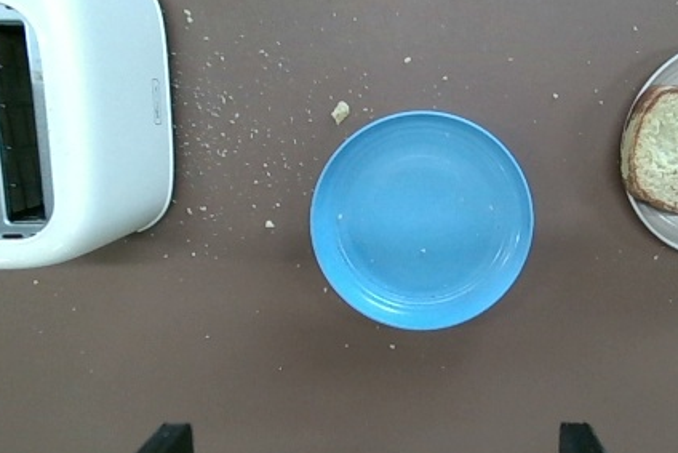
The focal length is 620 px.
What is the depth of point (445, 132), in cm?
54.8
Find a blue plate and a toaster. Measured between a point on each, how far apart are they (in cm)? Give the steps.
Blue plate: pixel (421, 218), depth ≈ 56.8 cm
Toaster: pixel (55, 26), depth ≈ 38.3 cm
Difference in the image plane ≈ 26.1 cm
Depth difference = 56.8 - 38.3 = 18.5 cm
Distance = √(difference in the image plane² + depth difference²) = √(26.1² + 18.5²) = 32.0 cm
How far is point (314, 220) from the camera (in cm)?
54.7
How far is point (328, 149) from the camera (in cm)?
56.0
